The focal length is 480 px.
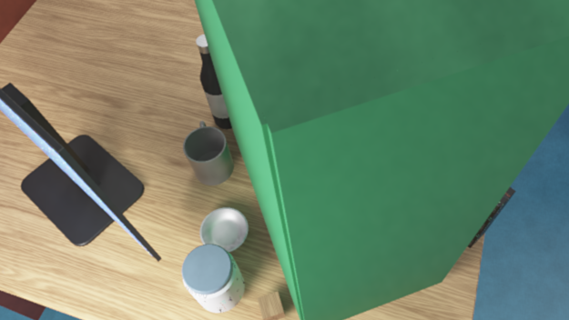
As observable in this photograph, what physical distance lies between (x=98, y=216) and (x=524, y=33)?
2.709ft

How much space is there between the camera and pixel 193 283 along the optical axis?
732 millimetres

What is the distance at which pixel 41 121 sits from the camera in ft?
2.53

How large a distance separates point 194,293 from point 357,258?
313 millimetres

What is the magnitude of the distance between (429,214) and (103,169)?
0.71m

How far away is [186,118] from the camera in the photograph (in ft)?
3.42

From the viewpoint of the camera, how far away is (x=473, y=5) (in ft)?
1.06

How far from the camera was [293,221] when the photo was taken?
39.7 cm

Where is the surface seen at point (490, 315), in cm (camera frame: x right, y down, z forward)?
(65.4, 49.4, 150.5)

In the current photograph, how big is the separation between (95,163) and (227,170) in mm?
282

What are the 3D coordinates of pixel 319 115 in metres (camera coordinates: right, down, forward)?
(0.021, -0.026, 0.285)

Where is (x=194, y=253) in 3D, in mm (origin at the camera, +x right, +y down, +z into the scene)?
(-142, 147, 757)

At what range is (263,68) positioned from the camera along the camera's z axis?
0.31 m

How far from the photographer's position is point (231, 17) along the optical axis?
0.34m

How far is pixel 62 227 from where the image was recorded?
0.92 metres

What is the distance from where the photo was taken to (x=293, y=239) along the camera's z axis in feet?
1.41
